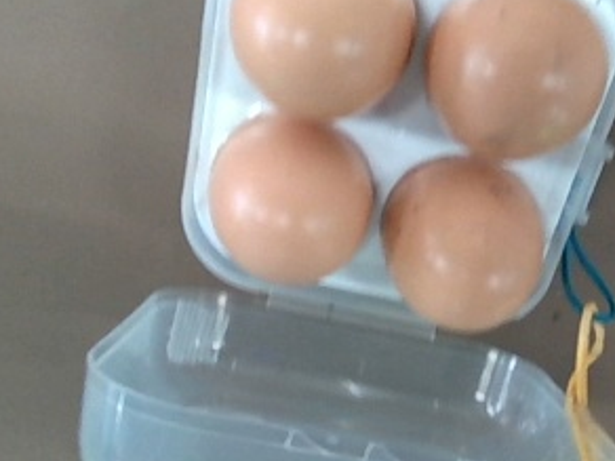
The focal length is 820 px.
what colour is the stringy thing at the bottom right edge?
it's a yellowish orange.

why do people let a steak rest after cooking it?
resting helps the meat hold on to more of its juices when you cut it.

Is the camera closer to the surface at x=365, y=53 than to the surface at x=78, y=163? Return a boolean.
True

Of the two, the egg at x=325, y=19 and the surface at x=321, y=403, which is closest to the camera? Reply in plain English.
Measured from the camera, the closer of the egg at x=325, y=19 and the surface at x=321, y=403 is the egg at x=325, y=19.

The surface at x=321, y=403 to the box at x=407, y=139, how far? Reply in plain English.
The box at x=407, y=139 lies at a distance from the surface at x=321, y=403 of about 86 millimeters.

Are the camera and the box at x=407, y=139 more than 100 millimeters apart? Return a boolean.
True

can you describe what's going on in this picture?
a plastic egg carrier is lying open on a plain brownish surface, with brown eggs sitting in its white tray. its clear lid is folded open toward the bottom of the view. there's a bit of teal cord and a yellow-orange stringy thing at the right edge.

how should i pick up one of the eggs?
grip it gently around the sides with light, even pressure so the shell doesn't crack.

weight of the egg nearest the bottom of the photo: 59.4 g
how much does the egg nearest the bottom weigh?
it weighs 59.4 g.

